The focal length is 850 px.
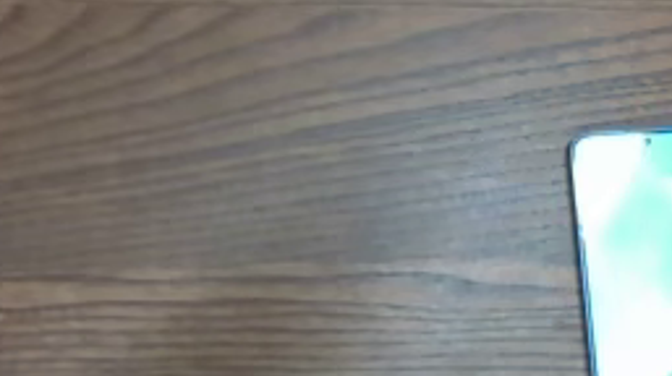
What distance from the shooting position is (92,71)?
0.40m

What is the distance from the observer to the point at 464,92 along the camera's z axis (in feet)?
1.30

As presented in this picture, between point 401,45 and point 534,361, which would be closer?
point 534,361

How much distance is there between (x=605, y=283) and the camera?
0.37m

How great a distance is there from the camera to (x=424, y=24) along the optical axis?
402 mm

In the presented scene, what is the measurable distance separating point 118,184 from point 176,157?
2.6 cm

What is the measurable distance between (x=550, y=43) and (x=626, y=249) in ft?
0.35

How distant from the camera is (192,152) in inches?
15.57

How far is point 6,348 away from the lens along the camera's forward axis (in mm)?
384

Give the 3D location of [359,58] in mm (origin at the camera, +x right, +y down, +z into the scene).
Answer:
(12, -61, 401)

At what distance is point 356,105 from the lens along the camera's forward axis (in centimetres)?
39.7

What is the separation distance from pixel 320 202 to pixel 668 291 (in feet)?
0.53

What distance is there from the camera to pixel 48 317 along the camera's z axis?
38.6 cm

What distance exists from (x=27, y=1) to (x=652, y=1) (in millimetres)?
292

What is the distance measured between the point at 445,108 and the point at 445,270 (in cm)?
7.5

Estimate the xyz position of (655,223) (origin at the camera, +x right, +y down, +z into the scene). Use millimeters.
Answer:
(147, 17, 374)

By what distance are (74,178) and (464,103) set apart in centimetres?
17.4

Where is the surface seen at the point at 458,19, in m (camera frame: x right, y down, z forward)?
(0.059, -0.081, 0.402)

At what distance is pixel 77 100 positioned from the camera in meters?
0.40
